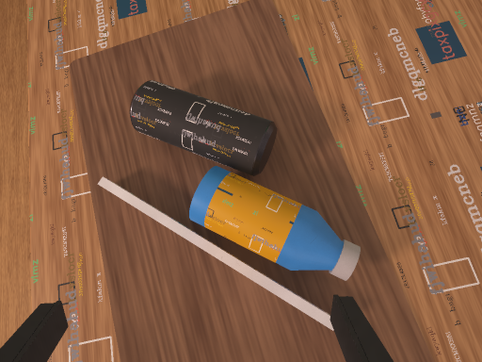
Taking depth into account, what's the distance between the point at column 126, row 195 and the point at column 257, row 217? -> About 0.131 metres.
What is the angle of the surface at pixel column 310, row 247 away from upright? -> About 60 deg.
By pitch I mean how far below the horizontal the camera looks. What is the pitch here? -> About 73 deg.
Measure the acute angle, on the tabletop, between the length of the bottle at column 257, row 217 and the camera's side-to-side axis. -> About 26 deg.
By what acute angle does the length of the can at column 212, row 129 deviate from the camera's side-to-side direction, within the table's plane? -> About 23 deg.
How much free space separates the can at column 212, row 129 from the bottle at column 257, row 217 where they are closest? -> About 0.005 metres.
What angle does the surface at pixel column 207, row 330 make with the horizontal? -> About 0 deg.
